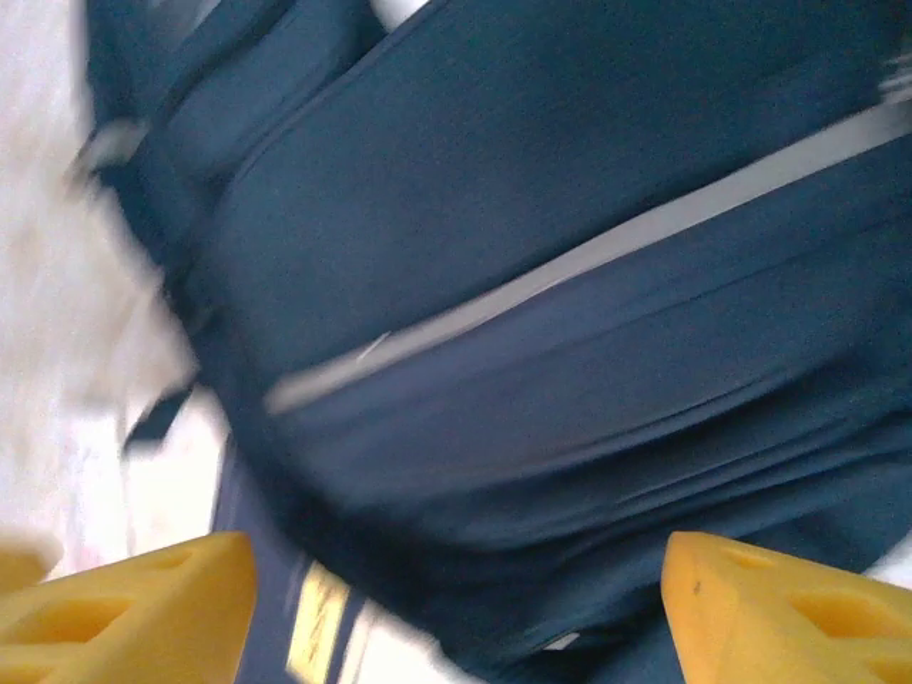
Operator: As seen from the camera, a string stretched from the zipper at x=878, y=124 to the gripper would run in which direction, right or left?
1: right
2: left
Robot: 2
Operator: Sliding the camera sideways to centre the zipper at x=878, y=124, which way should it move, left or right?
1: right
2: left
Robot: 1
